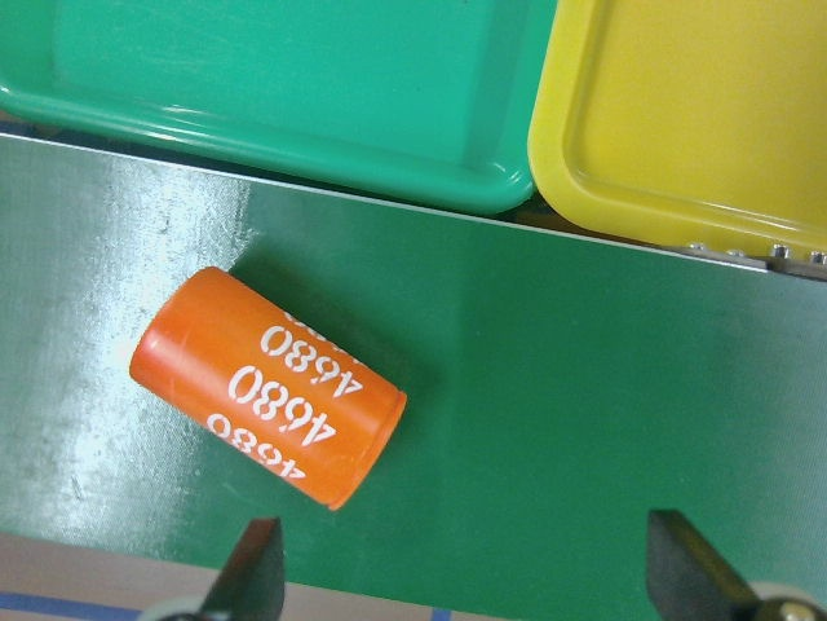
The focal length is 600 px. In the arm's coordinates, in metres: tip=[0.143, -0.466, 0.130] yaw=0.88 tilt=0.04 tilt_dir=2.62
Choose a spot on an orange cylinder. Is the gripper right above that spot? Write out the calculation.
Orange cylinder: pixel (222, 355)
Where the gripper would land: (449, 453)
Error right in the image ≈ -0.070 m
Error up in the image ≈ 0.044 m
Image right, in the arm's axes = (cos(yaw), sin(yaw)) = (cos(0.88), sin(0.88)) = (0.637, 0.771)
Image up, in the arm's axes = (-sin(yaw), cos(yaw)) = (-0.771, 0.637)
Move = error right × image right + error up × image up = -0.070 × (0.637, 0.771) + 0.044 × (-0.771, 0.637) = (-0.079, -0.026) m
Goal = tip + move = (0.143, -0.466) + (-0.079, -0.026) = (0.064, -0.492) m
Length of the move = √((-0.079)² + (-0.026)²) = 0.083 m
Lined up (within 0.02 m)? 0.083 ≥ 0.02, so no
